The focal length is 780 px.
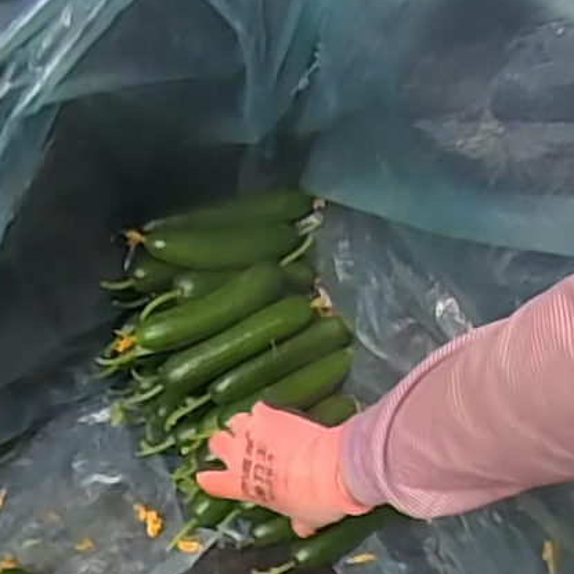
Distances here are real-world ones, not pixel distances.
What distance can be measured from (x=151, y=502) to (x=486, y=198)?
0.423m

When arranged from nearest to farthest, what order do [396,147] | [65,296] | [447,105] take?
1. [447,105]
2. [396,147]
3. [65,296]

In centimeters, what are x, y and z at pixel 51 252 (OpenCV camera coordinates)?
(-19.6, -2.8, 63.2)

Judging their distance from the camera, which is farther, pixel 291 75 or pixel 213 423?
pixel 213 423

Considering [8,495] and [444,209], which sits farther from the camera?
[8,495]

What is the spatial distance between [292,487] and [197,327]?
167mm

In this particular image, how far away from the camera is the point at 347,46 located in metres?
0.490

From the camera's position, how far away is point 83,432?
757 mm

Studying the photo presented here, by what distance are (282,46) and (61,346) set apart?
34.9 cm

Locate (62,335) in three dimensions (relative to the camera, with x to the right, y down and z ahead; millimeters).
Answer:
(-206, 44, 694)

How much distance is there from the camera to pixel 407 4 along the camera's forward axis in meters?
0.436

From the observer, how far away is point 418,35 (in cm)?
44.3

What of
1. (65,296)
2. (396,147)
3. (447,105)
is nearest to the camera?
(447,105)

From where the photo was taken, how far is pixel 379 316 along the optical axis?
2.216 ft

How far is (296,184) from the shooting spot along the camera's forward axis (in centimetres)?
75.0

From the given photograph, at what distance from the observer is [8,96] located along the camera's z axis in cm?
46.9

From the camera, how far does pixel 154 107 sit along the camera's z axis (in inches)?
22.28

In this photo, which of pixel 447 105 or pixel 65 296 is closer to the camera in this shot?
pixel 447 105

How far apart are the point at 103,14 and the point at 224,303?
0.286 m

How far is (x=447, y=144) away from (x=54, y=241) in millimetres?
328

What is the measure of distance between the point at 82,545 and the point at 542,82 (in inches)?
20.78

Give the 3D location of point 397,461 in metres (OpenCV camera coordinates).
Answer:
(0.068, 0.110, 0.497)

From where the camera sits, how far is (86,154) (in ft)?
1.929
